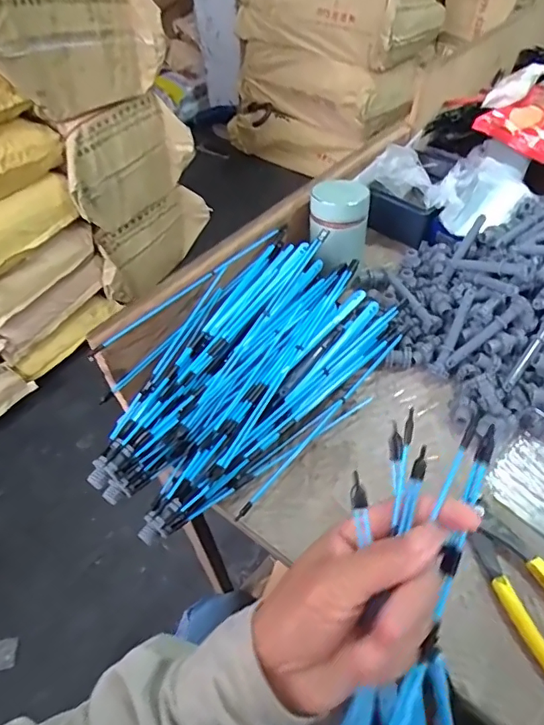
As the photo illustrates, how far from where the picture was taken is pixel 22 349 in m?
1.391

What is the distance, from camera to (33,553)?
47.84 inches

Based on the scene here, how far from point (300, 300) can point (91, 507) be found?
0.948 metres

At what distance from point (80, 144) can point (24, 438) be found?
2.619 ft

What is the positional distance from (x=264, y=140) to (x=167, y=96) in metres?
0.702

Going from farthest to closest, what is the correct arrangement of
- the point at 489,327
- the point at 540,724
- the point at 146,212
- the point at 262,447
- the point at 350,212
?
the point at 146,212
the point at 350,212
the point at 489,327
the point at 262,447
the point at 540,724

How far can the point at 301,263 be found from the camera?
0.498m

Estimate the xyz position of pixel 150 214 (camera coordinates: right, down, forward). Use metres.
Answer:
(-0.387, -0.476, 1.600)

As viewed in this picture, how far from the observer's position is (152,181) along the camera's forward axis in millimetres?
1510

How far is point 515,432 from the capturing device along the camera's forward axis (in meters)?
0.445

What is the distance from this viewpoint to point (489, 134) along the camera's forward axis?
2.267 ft

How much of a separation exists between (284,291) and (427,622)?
32.7 cm

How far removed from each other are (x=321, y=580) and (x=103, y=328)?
0.293 m

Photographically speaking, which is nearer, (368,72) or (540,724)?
(540,724)

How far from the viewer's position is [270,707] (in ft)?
0.796

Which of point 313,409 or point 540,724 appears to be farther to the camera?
point 313,409

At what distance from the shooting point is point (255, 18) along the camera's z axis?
6.360 feet

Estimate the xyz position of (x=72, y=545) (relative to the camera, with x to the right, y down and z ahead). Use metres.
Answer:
(-0.484, 0.446, 1.228)

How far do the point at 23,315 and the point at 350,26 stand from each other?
58.17 inches

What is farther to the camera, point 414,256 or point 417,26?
point 417,26

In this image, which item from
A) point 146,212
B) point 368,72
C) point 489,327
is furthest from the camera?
point 368,72

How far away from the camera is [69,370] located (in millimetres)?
1499

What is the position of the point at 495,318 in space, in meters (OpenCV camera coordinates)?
(0.220, -0.043, 0.479)
